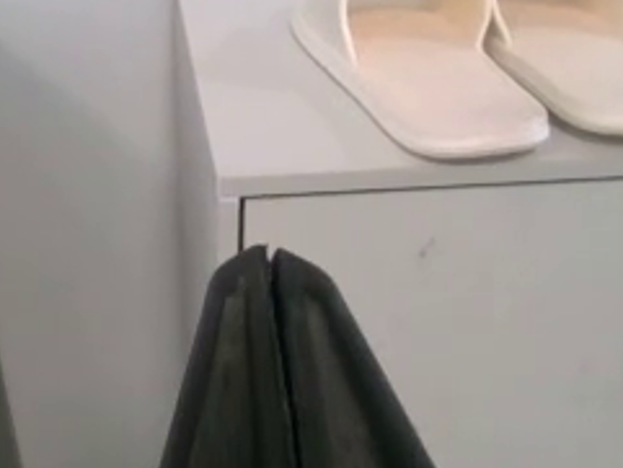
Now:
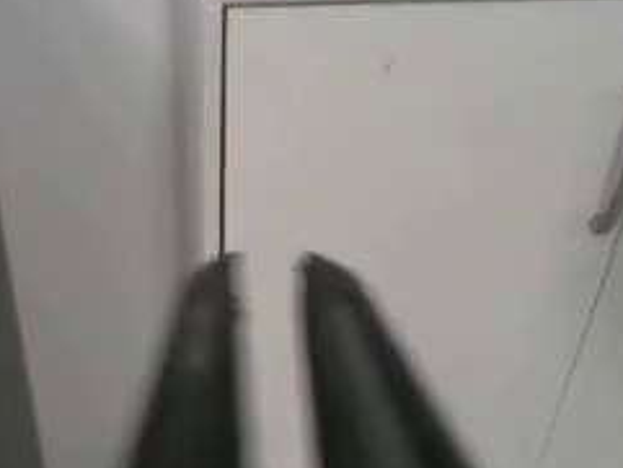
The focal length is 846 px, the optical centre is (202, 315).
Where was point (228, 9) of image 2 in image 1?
[246, 200]
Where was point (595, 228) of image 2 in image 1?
out of view
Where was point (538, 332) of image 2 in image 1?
out of view
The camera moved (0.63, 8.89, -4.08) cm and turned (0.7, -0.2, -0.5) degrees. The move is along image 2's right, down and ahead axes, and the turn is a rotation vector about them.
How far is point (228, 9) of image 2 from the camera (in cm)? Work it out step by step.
Same point in image 1: (246, 200)
Lens distortion: small
Corrected for the turn = (246, 200) rotated by (-0.7, 0.2, 0.5) degrees = (250, 211)
Shift in y = 211 - 9 = 202 px
Pixels from centre = 211 - 315 = -104 px
Depth = (focal length × move down - pixels from centre × move ahead) / shift = (846 × 8.89 - (-104) × (-4.08)) / 202 = (7520.94 - 424.32) / 202 = 7096.62 / 202 = 35.1 cm
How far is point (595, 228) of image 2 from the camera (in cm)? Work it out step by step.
Same point in image 1: out of view, so can't triangulate
Depth ≈ 42.3 cm
